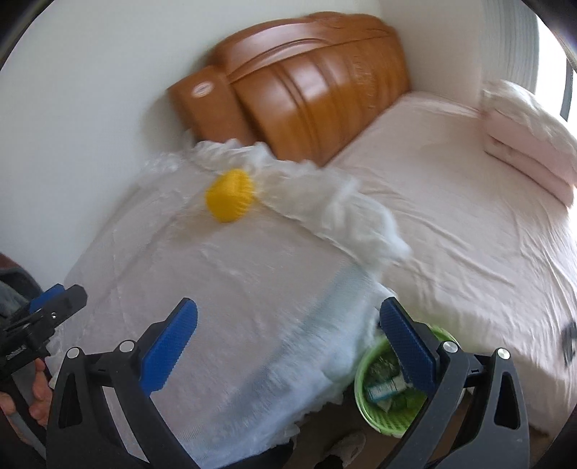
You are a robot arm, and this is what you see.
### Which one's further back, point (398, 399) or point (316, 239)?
point (398, 399)

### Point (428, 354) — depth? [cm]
6.1cm

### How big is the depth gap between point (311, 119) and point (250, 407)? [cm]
47.1cm

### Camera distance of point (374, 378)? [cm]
49.5cm

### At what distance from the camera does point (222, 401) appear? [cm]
18.3cm

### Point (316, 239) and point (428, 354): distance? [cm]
21.4cm

